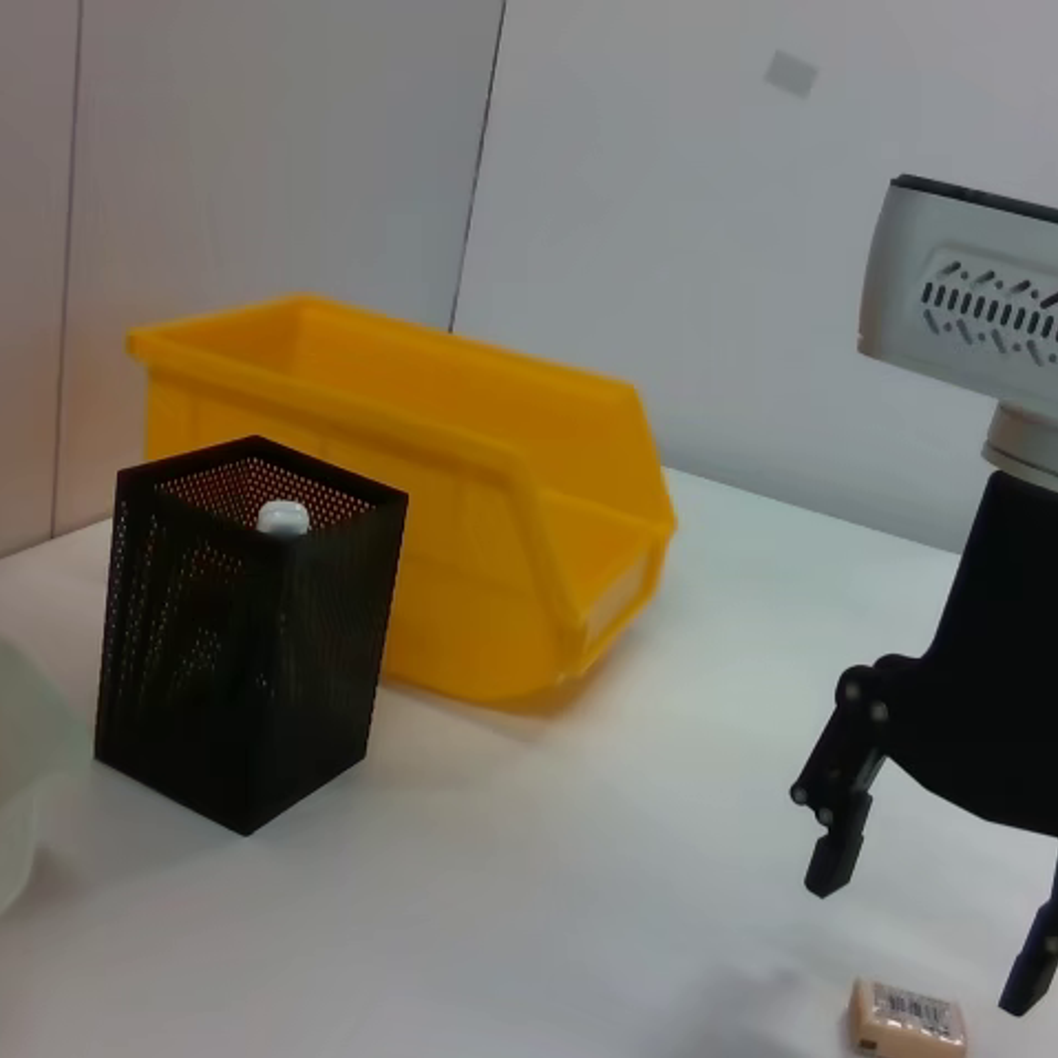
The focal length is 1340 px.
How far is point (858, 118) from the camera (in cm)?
85.4
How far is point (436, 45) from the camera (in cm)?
84.1
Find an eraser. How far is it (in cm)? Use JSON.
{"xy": [906, 1021], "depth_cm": 40.7}
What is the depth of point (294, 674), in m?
0.445
